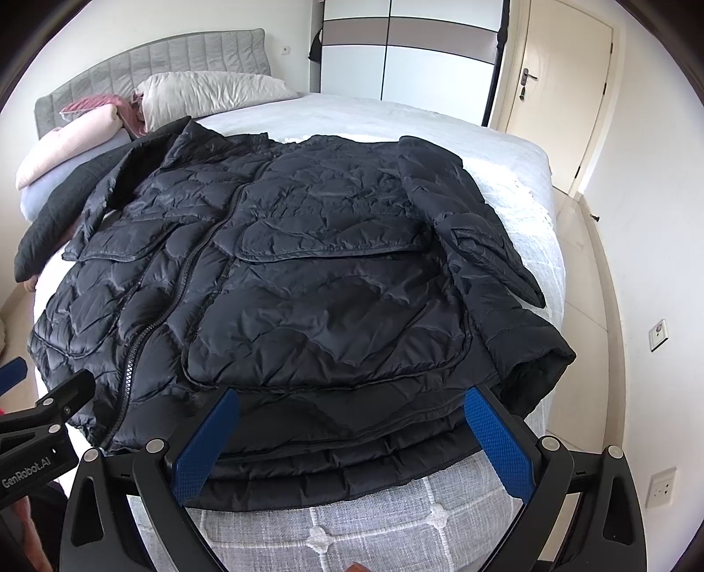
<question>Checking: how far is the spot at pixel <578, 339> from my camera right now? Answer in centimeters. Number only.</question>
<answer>81</answer>
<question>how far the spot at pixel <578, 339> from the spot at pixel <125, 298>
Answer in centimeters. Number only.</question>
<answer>131</answer>
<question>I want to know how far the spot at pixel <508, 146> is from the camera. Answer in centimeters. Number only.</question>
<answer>71</answer>
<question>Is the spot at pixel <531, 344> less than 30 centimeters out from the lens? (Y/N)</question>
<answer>Y</answer>
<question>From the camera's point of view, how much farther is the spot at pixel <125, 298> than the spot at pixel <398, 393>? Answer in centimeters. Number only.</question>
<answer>6</answer>
